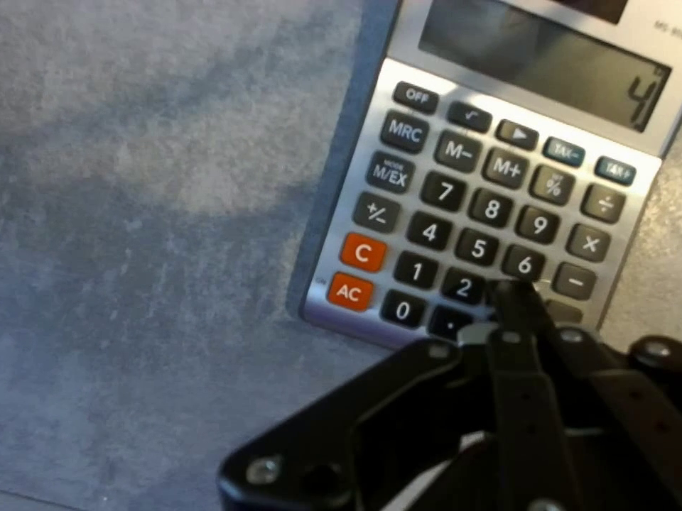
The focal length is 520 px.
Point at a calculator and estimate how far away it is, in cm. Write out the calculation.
Pixel: (534, 91)
Edges: (365, 113), (644, 206)
Span in pixels = √((644 − 365)² + (206 − 113)²) = 294 px
Actual span ≈ 10.1 cm
Distance = focal length × actual span ÷ span in pixels = 520 × 10.1 ÷ 294 = 17.9 cm
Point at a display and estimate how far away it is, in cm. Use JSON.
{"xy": [484, 34], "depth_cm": 17.1}
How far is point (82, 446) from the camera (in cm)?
18.6
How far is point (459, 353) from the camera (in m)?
0.120
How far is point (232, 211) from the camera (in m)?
0.185
